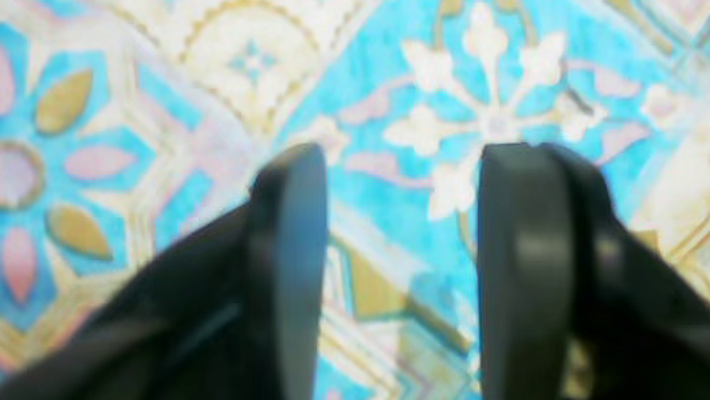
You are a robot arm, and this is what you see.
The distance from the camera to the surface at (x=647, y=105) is 0.197 m.
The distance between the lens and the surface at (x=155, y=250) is 0.188 m.
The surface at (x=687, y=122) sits 0.197 m from the camera.
